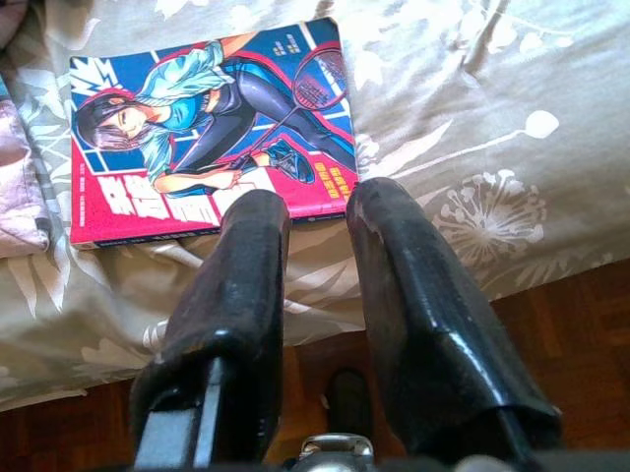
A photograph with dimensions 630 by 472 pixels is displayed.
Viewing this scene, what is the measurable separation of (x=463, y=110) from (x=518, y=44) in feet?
0.217

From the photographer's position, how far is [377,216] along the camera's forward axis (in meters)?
0.078

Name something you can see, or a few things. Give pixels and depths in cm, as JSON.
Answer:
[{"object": "comic book", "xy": [202, 133], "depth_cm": 26.8}]

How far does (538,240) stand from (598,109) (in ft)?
0.323

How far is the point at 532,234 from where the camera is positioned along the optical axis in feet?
0.905

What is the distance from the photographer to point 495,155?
269 millimetres

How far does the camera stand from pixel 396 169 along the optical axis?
26.8 centimetres

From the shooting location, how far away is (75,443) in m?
0.830

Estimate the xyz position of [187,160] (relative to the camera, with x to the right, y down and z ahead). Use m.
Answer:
(-0.086, -0.048, 0.265)

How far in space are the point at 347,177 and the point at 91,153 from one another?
17.9 cm

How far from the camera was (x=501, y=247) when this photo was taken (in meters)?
0.276

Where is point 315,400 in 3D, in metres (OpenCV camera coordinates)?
(0.002, 0.321, 0.742)

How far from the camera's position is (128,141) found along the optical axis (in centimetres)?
27.0

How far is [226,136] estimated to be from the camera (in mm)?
267
